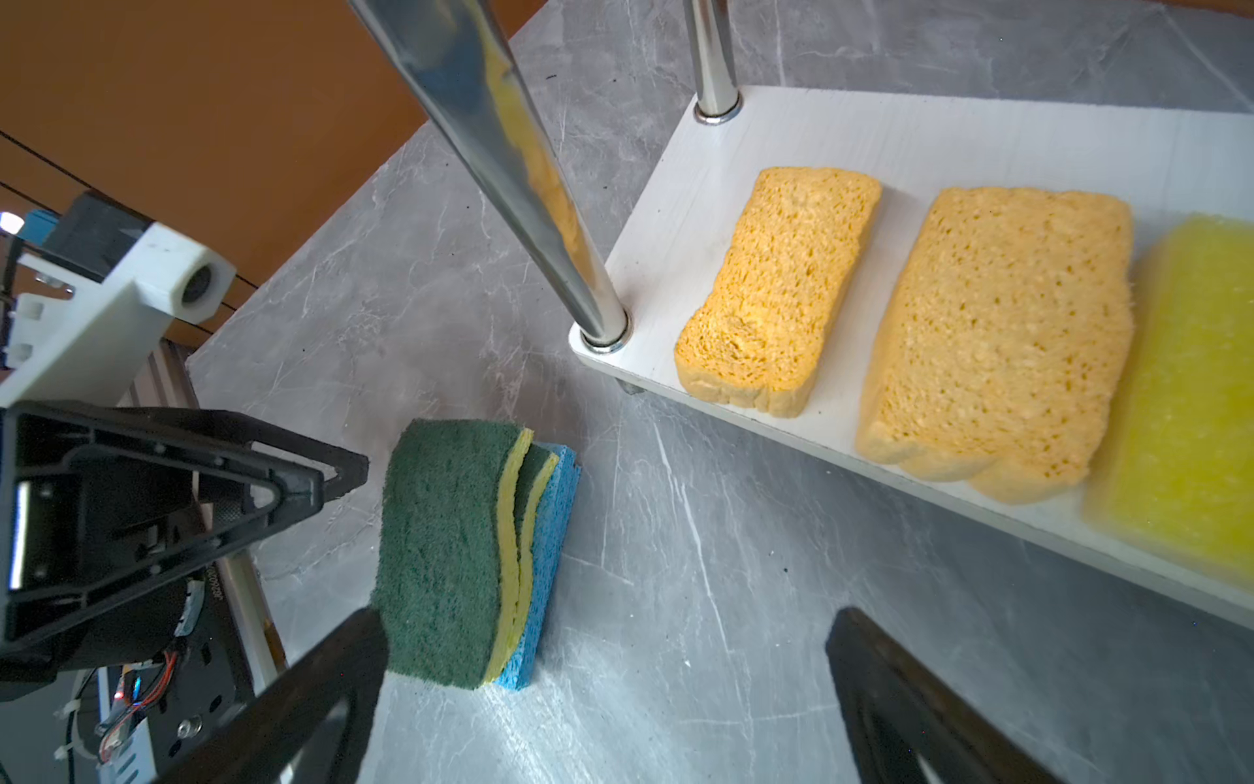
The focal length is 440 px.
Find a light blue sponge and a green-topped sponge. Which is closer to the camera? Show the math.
Light blue sponge: pixel (559, 494), depth: about 25.8 cm
Green-topped sponge: pixel (446, 583), depth: about 20.1 cm
Comparison: 20.1 < 25.8
Answer: green-topped sponge
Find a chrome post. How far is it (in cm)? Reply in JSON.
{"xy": [441, 39], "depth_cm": 11.4}
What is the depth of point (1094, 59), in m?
0.290
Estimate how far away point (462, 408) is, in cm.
33.6
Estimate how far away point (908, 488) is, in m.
0.182
